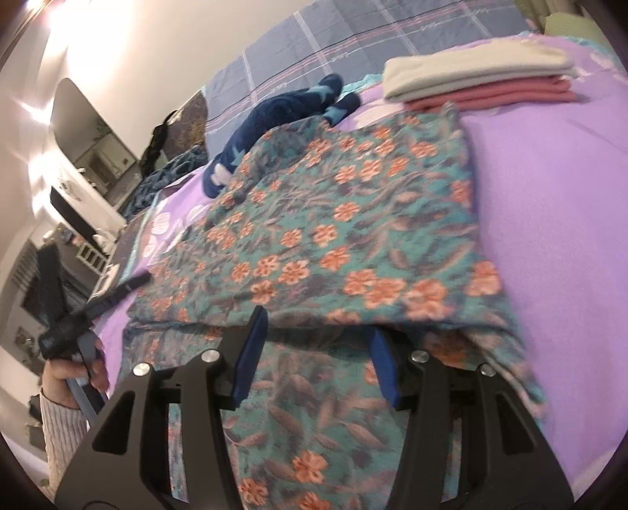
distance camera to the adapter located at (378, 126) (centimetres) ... no adapter visible
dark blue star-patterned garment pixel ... (283, 114)
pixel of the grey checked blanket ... (353, 43)
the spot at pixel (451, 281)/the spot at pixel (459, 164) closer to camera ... spot at pixel (451, 281)
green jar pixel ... not in frame
